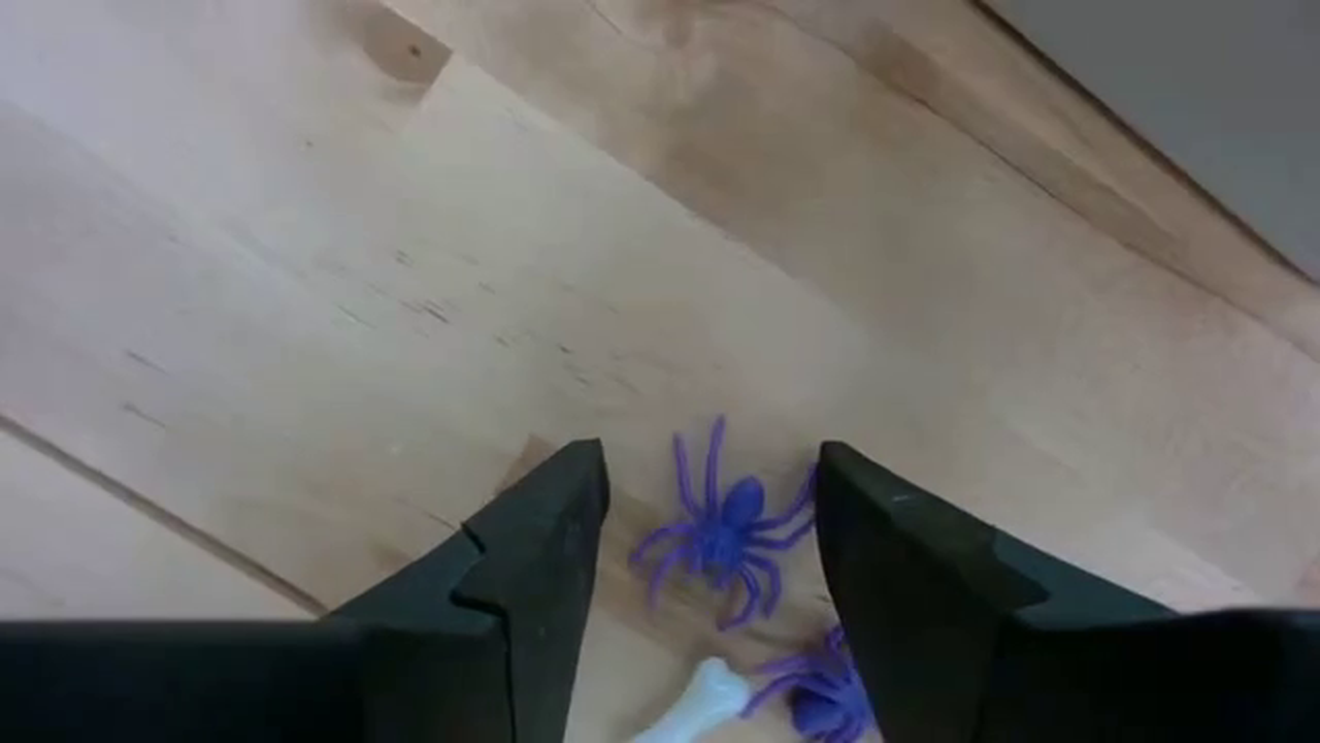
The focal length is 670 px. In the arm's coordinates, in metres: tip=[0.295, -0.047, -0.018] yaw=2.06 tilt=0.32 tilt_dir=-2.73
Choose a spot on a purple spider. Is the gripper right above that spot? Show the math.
Purple spider: pixel (720, 529)
Spot straight below the gripper: (718, 480)
Gap right in the picture ≈ 0.001 m
Gap up in the picture ≈ -0.009 m
Picture right, in the arm's axes = (cos(yaw), sin(yaw)) = (cos(2.06), sin(2.06)) = (-0.470, 0.883)
Picture up, in the arm's axes = (-sin(yaw), cos(yaw)) = (-0.883, -0.470)
Move = gap right * picture right + gap up * picture up = 0.001 * (-0.470, 0.883) + (-0.009) * (-0.883, -0.470) = (0.007, 0.005) m
New position = tip + move = (0.295, -0.047) + (0.007, 0.005) = (0.302, -0.042) m
Length of the move = sqrt(0.007^2 + 0.005^2) = 0.009 m
Lined up (within 0.02 m)? 0.009 < 0.02, so yes
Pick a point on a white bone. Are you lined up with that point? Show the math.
White bone: pixel (691, 708)
Spot straight below the gripper: (718, 480)
Gap right in the picture ≈ -0.004 m
Gap up in the picture ≈ -0.037 m
Picture right, in the arm's axes = (cos(yaw), sin(yaw)) = (cos(2.06), sin(2.06)) = (-0.470, 0.883)
Picture up, in the arm's axes = (-sin(yaw), cos(yaw)) = (-0.883, -0.470)
Move = gap right * picture right + gap up * picture up = -0.004 * (-0.470, 0.883) + (-0.037) * (-0.883, -0.470) = (0.035, 0.014) m
New position = tip + move = (0.295, -0.047) + (0.035, 0.014) = (0.330, -0.033) m
Length of the move = sqrt(0.035^2 + 0.014^2) = 0.038 m
Lined up (within 0.02 m)? 0.038 >= 0.02, so no
